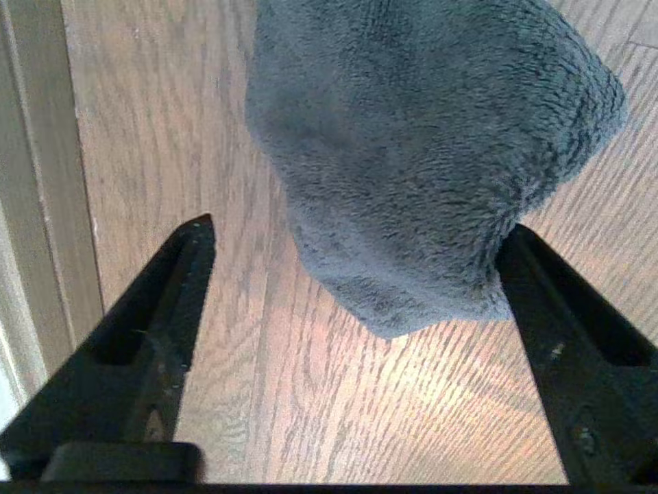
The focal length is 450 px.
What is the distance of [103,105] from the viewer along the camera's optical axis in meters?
0.235

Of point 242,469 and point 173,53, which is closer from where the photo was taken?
point 173,53

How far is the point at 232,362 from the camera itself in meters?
0.335

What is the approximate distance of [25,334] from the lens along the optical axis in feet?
0.884

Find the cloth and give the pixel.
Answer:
(419, 151)

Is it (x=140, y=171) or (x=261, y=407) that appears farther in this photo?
(x=261, y=407)

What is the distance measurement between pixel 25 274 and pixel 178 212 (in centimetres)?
9.2

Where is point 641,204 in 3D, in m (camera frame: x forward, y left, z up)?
(0.210, -0.145, 0.020)

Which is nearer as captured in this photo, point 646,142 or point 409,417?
point 646,142

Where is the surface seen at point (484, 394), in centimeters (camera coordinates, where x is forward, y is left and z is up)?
(30.3, -10.5, -10.0)

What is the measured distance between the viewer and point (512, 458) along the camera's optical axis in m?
0.334

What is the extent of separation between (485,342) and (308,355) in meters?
0.118

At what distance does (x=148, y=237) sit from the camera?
28.7 centimetres

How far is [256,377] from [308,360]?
52mm

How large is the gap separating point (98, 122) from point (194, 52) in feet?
0.263

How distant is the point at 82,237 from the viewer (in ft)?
0.937

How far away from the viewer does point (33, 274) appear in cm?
25.3

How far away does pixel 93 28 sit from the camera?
0.202 metres
